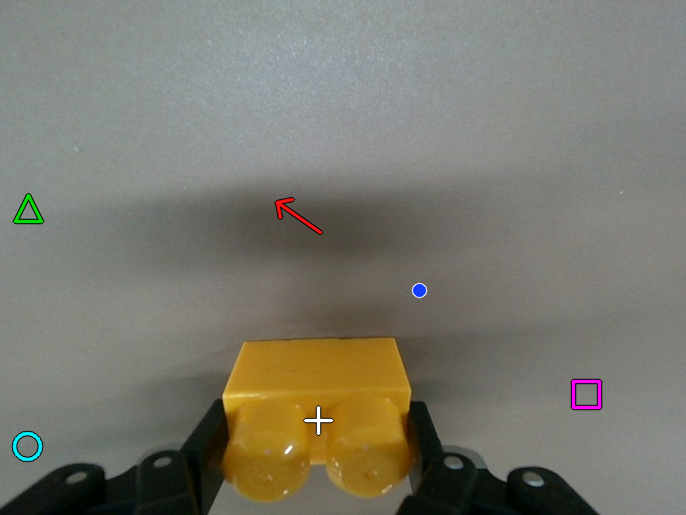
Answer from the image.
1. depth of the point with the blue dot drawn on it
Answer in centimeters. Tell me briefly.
16.6cm or so.
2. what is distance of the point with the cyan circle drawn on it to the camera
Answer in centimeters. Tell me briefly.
17.3cm.
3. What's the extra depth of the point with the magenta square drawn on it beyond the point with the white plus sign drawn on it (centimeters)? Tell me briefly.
Looks like 5.0cm.
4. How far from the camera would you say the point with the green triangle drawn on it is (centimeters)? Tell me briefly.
Estimated at 14.7cm.
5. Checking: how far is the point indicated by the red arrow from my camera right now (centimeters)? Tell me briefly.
Looks like 15.2cm.
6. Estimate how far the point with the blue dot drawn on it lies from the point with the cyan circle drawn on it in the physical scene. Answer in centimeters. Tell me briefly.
Estimated: 17.6cm.
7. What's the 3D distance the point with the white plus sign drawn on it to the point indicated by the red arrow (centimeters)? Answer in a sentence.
The distance is about 7.7cm.
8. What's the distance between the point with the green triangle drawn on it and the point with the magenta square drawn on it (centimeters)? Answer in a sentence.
It comes to 23.9cm.
